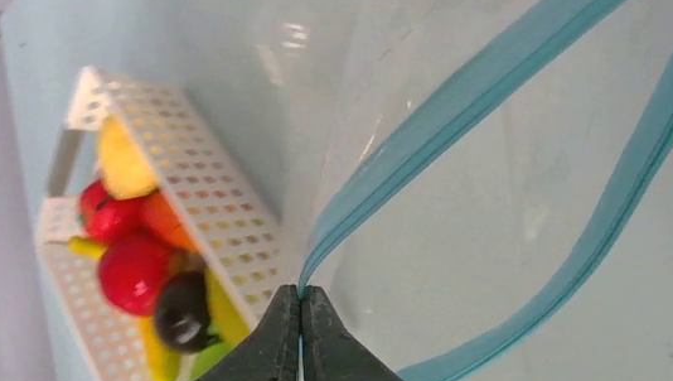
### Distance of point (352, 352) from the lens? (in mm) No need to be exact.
roughly 94 mm

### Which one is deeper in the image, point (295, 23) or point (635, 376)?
point (295, 23)

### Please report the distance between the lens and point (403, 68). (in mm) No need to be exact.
roughly 322 mm

